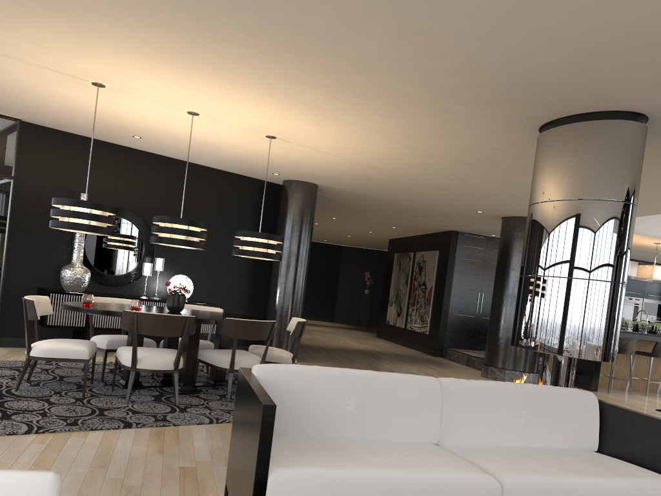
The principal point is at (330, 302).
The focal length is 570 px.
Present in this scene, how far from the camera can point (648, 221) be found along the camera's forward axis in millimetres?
9708

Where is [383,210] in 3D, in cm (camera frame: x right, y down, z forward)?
(97, -171, 1052)

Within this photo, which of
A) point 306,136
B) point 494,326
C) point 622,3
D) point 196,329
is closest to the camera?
point 622,3

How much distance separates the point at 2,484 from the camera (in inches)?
43.7

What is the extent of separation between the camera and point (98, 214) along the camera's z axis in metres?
4.91

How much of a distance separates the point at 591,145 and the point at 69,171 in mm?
6028

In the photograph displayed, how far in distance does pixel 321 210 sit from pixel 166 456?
8444mm

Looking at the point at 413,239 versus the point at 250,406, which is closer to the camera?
the point at 250,406

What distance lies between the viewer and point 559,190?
4418 mm

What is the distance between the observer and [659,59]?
10.8 feet

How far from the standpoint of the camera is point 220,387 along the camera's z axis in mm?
5942

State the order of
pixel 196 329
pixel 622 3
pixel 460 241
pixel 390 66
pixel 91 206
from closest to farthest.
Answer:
pixel 622 3 → pixel 390 66 → pixel 91 206 → pixel 196 329 → pixel 460 241

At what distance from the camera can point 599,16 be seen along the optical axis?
2.92m

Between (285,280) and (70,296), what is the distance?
3.02m

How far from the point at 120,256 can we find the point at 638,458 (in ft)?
21.8

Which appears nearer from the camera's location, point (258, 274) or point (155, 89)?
point (155, 89)

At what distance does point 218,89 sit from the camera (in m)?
4.80

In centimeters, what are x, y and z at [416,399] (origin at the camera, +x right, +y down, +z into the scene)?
(43, 48, 283)

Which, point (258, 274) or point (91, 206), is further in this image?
point (258, 274)

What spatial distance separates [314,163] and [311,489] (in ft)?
18.7

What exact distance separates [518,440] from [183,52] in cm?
341

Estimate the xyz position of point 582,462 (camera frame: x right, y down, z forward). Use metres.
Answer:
(1.20, 0.76, 2.72)

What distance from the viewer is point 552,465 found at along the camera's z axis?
2.60 metres
